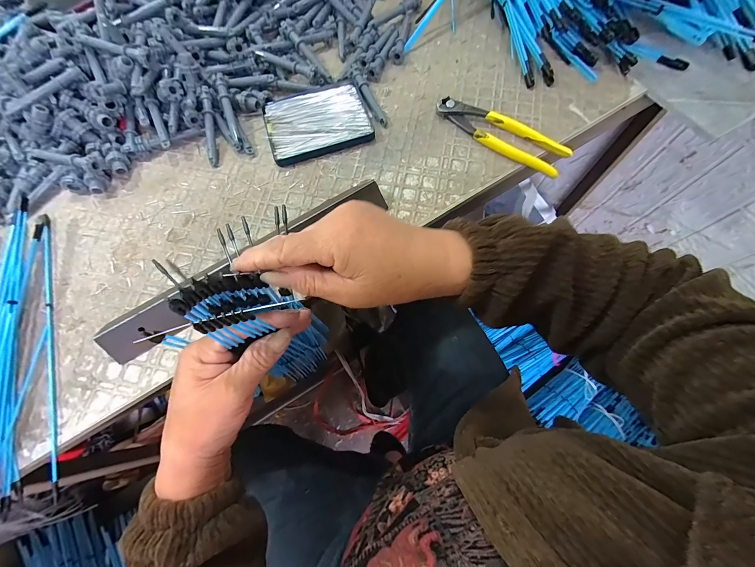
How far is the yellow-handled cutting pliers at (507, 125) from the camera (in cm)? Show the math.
Edges: (436, 111), (558, 171)
Real size parallel to the image plane ≈ 16.1 cm
Size in pixels = √((558 − 436)² + (171 − 111)²) = 136 px
Focal length ≈ 330 px
Distance from the camera = focal length × real size / size in pixels = 330 × 16.1 / 136 = 39.1 cm
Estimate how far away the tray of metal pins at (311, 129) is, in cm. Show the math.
Edges: (268, 137), (367, 109)
Real size parallel to the image plane ≈ 13.1 cm
Size in pixels = √((367 − 268)² + (137 − 109)²) = 103 px
Distance from the camera = focal length × real size / size in pixels = 330 × 13.1 / 103 = 42.0 cm
